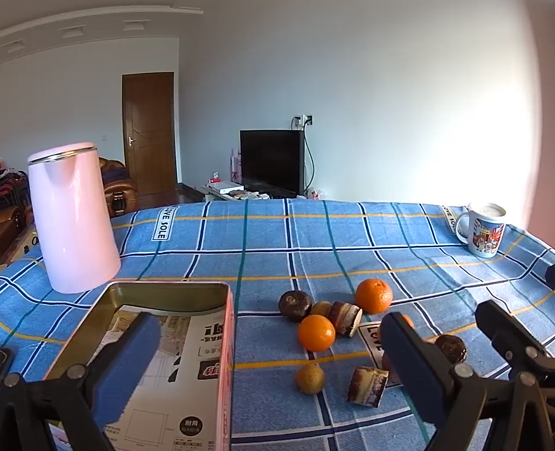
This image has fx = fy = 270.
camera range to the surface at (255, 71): 7.0 ft.
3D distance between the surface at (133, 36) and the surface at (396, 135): 13.9 ft.
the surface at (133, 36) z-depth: 9.8 ft.
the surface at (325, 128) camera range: 5.5 ft.
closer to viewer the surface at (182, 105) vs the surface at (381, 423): The surface at (381, 423).
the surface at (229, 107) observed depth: 8.6 ft.
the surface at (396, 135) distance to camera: 4.2 ft.
